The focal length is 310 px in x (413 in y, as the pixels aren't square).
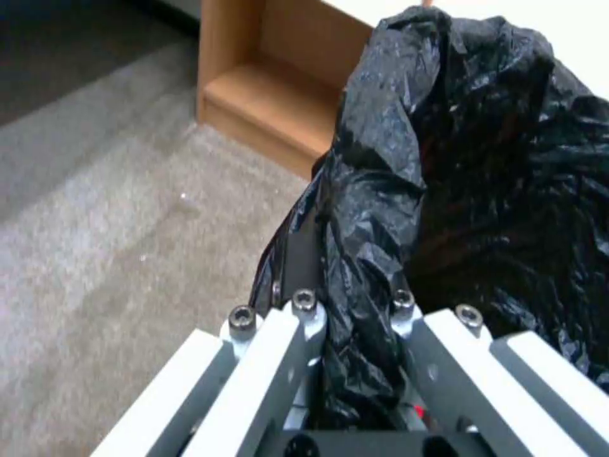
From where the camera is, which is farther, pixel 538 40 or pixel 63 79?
pixel 63 79

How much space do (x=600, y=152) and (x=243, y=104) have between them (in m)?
0.620

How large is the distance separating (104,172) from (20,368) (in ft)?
0.917

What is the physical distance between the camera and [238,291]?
486 mm

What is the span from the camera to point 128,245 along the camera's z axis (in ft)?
1.549

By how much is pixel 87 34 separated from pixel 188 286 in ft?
2.229

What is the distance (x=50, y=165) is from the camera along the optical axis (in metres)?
0.518

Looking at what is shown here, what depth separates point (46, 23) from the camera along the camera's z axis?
774 millimetres

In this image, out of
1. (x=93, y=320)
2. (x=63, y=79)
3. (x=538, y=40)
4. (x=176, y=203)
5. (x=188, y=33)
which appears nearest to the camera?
(x=538, y=40)

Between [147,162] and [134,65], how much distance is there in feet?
1.034

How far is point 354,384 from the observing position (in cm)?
9.2

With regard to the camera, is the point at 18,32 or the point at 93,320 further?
the point at 18,32

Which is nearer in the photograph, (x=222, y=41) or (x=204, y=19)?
(x=204, y=19)

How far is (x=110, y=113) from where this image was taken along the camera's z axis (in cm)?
64.4

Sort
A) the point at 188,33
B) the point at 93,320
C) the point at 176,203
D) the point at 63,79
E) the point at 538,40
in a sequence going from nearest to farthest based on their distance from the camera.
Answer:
1. the point at 538,40
2. the point at 93,320
3. the point at 176,203
4. the point at 63,79
5. the point at 188,33

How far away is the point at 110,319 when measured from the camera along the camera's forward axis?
15.77 inches

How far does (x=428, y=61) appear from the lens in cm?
13.8

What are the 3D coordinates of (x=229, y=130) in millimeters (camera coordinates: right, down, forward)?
(-169, -165, 705)

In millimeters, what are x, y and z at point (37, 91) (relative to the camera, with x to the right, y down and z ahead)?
(-537, -206, 618)

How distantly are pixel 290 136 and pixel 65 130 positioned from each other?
428 millimetres

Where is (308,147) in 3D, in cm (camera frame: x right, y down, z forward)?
(1.1, -12.9, 66.7)

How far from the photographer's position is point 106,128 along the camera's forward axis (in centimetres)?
61.4

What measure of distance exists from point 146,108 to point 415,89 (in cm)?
70.2
